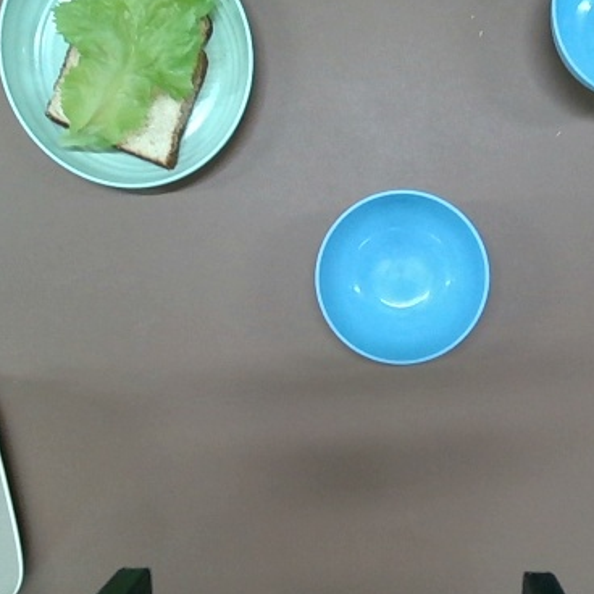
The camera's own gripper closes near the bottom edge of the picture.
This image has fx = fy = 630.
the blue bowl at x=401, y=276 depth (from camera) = 52.5 cm
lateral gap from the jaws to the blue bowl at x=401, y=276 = right: 2.8 cm
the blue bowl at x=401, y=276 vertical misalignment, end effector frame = up: 9.1 cm
